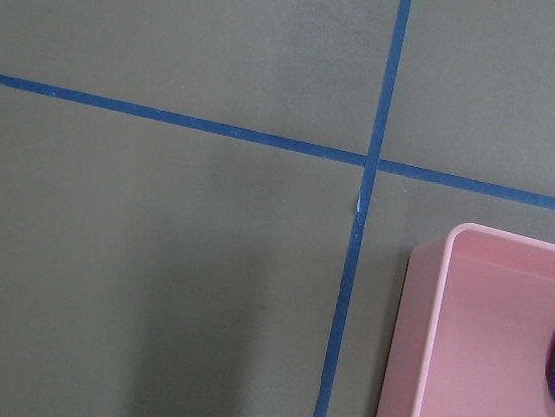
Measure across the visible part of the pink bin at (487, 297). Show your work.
Physical size ≈ 12.7 cm
Opposite edges: (398, 316), (552, 339)
Size in the image = √((552 − 398)² + (339 − 316)²) = 156 px
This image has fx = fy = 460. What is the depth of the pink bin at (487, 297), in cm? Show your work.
Distance = focal length × physical size ÷ size in the image = 460 × 12.7 ÷ 156 = 37.4 cm
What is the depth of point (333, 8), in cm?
41.5
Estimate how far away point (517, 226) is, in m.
0.379
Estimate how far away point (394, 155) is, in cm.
39.2
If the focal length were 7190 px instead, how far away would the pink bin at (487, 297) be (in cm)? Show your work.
Distance = focal length × physical size ÷ size in the image = 7190 × 12.7 ÷ 156 = 585.3 cm
